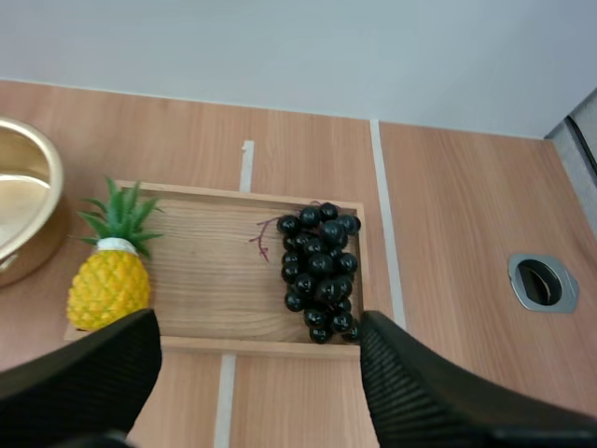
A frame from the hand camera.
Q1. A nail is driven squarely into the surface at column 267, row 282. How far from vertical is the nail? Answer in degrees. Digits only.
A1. 1

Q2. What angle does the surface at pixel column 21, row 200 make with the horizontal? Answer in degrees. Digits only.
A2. 11

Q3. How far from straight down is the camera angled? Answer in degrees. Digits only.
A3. 30

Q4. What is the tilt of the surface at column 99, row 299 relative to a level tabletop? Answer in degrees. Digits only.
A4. 13

